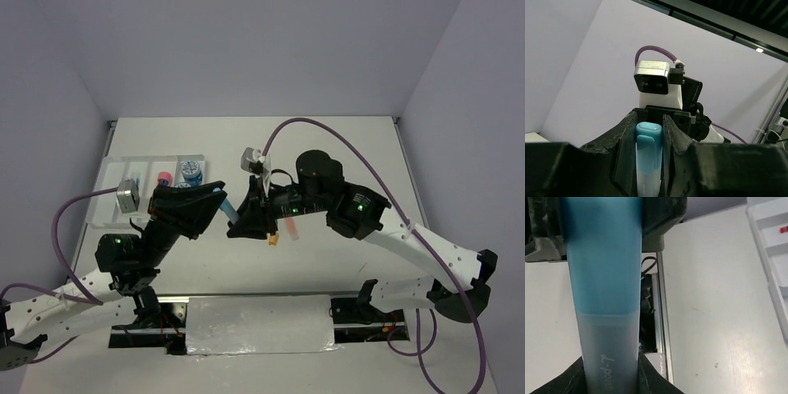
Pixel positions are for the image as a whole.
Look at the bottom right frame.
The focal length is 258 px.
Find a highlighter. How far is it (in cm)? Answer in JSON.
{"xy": [601, 267], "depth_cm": 8.5}
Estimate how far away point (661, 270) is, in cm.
62.0
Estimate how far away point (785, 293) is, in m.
0.475
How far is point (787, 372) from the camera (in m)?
0.430
